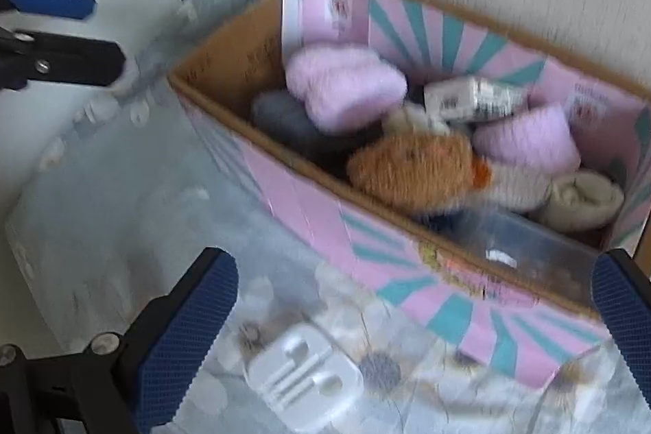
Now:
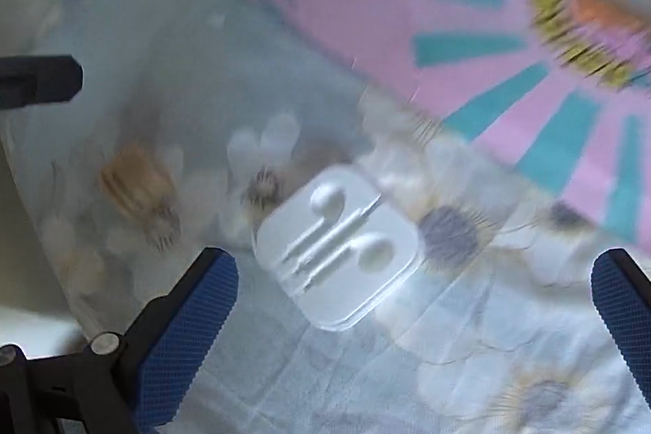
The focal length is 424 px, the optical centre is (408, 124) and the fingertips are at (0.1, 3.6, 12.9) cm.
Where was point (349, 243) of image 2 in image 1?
[312, 378]
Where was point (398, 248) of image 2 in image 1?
[345, 382]
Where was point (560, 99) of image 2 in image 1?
[448, 295]
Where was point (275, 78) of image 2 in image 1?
[251, 249]
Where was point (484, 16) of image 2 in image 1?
[393, 249]
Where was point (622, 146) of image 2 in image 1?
[494, 323]
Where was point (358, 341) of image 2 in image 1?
out of view
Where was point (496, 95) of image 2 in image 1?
[409, 283]
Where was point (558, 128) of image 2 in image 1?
[451, 306]
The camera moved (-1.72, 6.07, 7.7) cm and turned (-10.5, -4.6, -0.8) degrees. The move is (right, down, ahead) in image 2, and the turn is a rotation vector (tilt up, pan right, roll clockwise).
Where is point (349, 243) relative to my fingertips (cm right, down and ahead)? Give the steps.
Same point in image 1: (312, 378)
Lens distortion: too large to triangulate
Depth by eye ≈ 17.3 cm
Right of the camera ≈ -2.5 cm
Down from the camera ≈ 5.0 cm
From the fingertips = (right, down, depth) - fingertips = (-2.5, 5.0, 17.3) - (0.1, 3.6, 12.9) = (-2.6, 1.4, 4.4) cm
Would closing now pinch that exact spot? no
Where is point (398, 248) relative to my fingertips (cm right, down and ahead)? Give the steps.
Same point in image 1: (345, 382)
Lens distortion: too large to triangulate
Depth by eye ≈ 17.1 cm
Right of the camera ≈ -0.4 cm
Down from the camera ≈ 5.2 cm
From the fingertips = (right, down, depth) - fingertips = (-0.4, 5.2, 17.1) - (0.1, 3.6, 12.9) = (-0.5, 1.6, 4.2) cm
Would closing now pinch that exact spot? no
